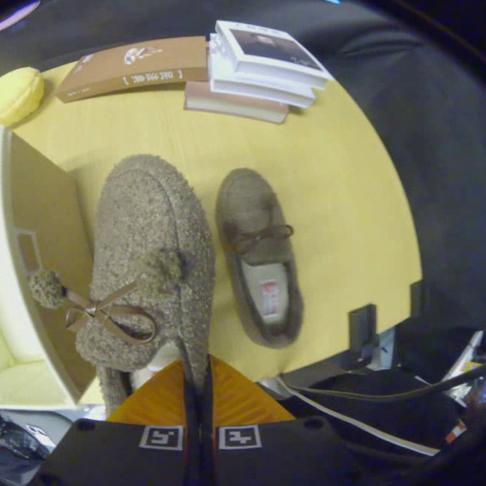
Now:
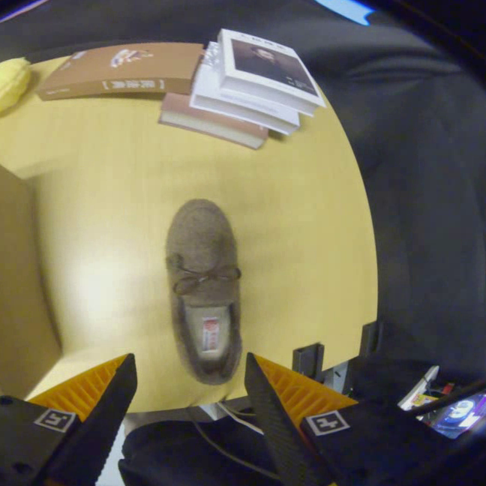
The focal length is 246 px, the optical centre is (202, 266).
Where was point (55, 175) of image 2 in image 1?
[96, 165]
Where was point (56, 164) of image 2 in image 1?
[94, 156]
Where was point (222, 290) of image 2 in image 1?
[278, 246]
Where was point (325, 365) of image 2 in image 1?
[380, 327]
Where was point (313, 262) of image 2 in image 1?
[354, 224]
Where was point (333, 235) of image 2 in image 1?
[367, 198]
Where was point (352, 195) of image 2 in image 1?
[376, 159]
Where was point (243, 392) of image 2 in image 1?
[305, 359]
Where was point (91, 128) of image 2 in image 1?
[121, 121]
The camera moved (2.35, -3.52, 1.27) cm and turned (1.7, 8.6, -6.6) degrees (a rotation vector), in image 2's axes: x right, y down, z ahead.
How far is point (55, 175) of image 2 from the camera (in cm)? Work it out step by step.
Same point in image 1: (96, 165)
Lens distortion: too large to triangulate
Estimated depth ≈ 27.9 cm
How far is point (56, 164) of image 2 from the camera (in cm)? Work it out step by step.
Same point in image 1: (94, 156)
Lens distortion: too large to triangulate
Estimated depth ≈ 27.9 cm
